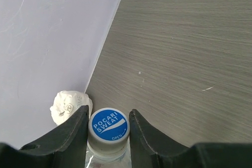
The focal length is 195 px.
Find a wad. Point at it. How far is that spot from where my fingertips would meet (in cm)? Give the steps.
Where the fingertips would meet: pixel (108, 112), depth ≈ 14.9 cm
Wad: pixel (69, 107), depth ≈ 65.8 cm
Ahead = object depth − fingertip depth = 65.8 − 14.9 = 50.9 cm
Right of the fingertips ≈ -14.2 cm
Down from the fingertips ≈ 4.4 cm
Straight-line distance = √(ahead² + right² + down²) = √(50.9² + (-14.2)² + 4.4²) = 53.0 cm
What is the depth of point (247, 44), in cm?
40.7
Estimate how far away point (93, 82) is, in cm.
74.1
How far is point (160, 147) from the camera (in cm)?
7.4
